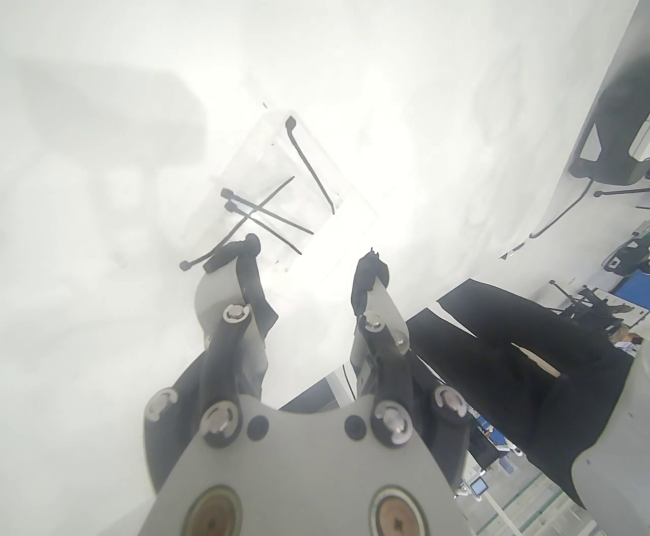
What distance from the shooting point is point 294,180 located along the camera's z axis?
0.551ft

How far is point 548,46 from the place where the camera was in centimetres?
21.0

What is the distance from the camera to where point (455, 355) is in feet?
2.076

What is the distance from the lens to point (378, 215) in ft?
0.732

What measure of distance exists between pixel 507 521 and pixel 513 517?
166mm

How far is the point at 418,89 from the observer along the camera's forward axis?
0.576 ft

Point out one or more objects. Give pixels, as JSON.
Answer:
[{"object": "shallow clear tray", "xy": [350, 202]}]

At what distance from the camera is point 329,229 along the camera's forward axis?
0.671ft

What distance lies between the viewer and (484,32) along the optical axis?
175 millimetres

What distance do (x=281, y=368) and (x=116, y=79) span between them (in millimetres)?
279

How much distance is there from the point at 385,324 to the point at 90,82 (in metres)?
0.170

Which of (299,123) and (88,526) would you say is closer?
(299,123)

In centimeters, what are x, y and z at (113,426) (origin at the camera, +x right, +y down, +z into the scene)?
(-18.4, 14.7, 20.9)

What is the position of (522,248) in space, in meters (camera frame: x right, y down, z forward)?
(1.916, -0.164, 2.070)

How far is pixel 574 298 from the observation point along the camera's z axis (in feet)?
10.859

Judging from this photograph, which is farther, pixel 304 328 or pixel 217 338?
pixel 304 328

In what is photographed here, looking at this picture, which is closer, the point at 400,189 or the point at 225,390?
the point at 225,390

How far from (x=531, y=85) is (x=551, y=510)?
5.700 meters
